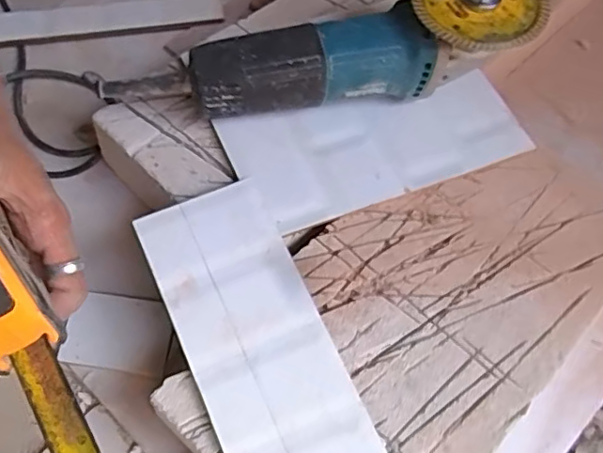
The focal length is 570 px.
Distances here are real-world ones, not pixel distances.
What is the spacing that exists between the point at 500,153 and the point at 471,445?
242 millimetres

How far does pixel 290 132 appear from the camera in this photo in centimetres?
48.6

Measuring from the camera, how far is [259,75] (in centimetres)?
43.7

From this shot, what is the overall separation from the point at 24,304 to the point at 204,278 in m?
0.154

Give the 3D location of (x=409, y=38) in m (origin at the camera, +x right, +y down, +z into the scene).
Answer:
(0.080, -0.142, 0.457)

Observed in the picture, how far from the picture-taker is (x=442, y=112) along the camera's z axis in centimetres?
51.1

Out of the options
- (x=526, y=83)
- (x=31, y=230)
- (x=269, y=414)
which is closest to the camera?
(x=31, y=230)

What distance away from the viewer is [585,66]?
685 mm

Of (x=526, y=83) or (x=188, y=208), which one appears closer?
(x=188, y=208)

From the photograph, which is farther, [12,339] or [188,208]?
[188,208]

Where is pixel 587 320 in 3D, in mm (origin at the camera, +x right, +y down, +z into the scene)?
(215, 73, 456)

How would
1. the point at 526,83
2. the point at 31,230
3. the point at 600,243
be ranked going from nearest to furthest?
the point at 31,230 < the point at 600,243 < the point at 526,83

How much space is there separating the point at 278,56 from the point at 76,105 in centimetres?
24.0

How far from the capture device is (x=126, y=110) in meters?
0.481

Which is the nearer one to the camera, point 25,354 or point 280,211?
point 25,354

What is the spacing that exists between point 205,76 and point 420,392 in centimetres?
28.1

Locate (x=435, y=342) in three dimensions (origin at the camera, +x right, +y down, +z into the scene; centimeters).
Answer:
(9.7, 8.6, 42.8)

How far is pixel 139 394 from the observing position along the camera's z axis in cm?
44.1

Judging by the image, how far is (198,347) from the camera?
0.386 metres

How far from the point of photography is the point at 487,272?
46.2cm

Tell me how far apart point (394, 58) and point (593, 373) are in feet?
1.055

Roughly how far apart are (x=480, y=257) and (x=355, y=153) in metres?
0.129

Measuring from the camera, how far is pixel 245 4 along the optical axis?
0.646 metres
